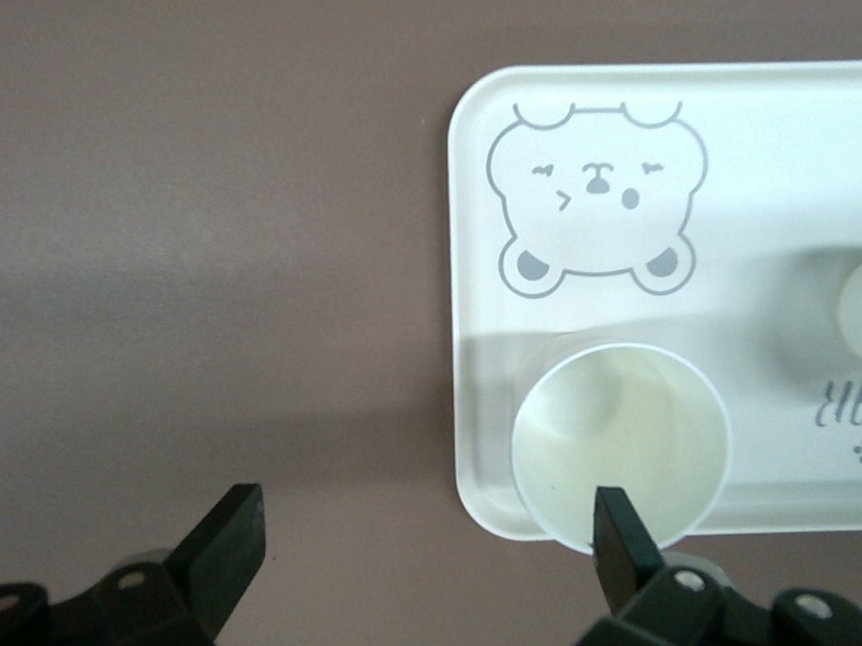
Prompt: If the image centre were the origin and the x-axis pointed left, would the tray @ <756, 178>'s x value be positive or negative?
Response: negative

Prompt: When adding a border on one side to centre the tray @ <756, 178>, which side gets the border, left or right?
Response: right

